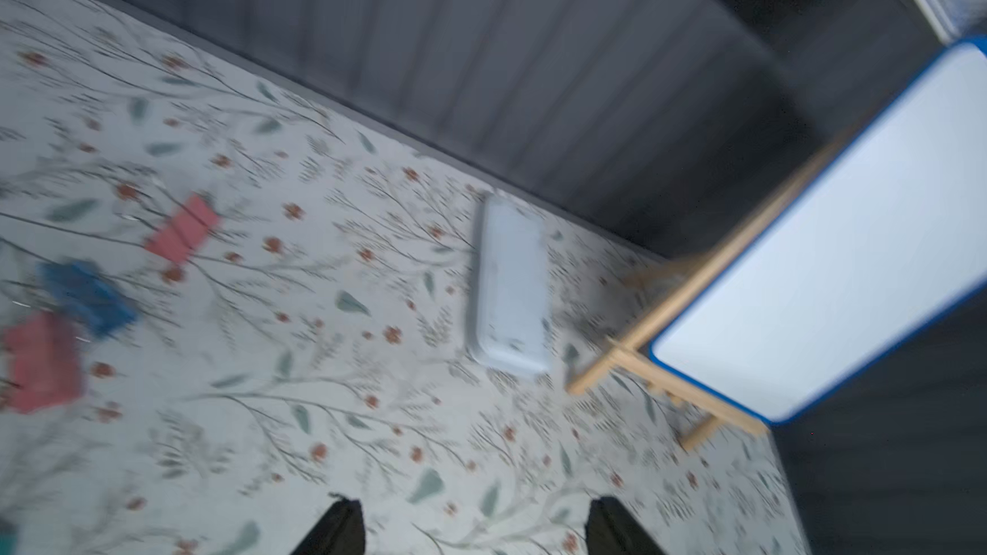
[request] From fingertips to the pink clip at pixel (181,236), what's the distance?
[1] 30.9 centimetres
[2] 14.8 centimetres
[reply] 1
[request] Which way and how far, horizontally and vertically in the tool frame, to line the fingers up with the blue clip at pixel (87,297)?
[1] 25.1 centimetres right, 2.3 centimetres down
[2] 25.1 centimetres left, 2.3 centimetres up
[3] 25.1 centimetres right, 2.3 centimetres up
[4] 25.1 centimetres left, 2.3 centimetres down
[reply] 4
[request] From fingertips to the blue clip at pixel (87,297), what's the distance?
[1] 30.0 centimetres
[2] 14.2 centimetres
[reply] 1
